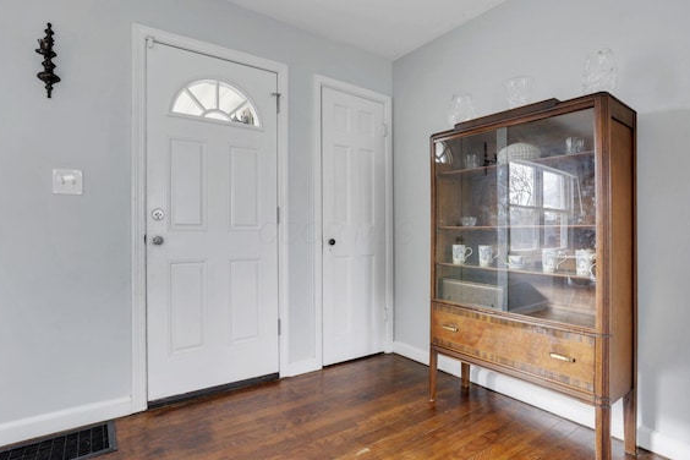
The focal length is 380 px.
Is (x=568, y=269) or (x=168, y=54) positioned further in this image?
(x=168, y=54)

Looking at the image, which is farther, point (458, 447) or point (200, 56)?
point (200, 56)

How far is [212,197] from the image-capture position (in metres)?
2.30

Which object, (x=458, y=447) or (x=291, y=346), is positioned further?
(x=291, y=346)

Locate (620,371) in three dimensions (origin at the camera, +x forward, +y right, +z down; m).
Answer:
(1.70, 1.21, 0.62)

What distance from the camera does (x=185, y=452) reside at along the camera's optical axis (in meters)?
1.72

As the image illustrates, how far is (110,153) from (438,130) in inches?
83.1

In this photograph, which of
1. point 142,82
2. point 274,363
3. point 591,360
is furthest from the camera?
point 274,363

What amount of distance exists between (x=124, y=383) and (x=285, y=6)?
2.44 m

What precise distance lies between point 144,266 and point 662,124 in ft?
8.73

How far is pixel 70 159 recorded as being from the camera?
1.89m

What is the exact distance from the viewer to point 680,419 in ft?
5.62

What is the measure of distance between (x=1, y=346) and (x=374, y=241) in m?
2.31

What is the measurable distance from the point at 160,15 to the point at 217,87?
0.47 meters

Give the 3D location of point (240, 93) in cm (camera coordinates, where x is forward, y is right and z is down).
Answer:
(241, -67, -87)

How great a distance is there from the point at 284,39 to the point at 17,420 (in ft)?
8.61

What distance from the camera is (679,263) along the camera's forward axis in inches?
67.7

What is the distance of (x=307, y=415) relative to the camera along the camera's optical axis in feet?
6.82

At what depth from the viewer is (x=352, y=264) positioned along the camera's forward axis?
9.65 feet

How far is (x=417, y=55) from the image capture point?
295 centimetres

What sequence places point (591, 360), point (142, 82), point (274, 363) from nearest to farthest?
1. point (591, 360)
2. point (142, 82)
3. point (274, 363)

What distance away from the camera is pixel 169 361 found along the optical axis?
2.17 metres

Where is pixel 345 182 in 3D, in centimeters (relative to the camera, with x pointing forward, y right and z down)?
(289, 0, -36)
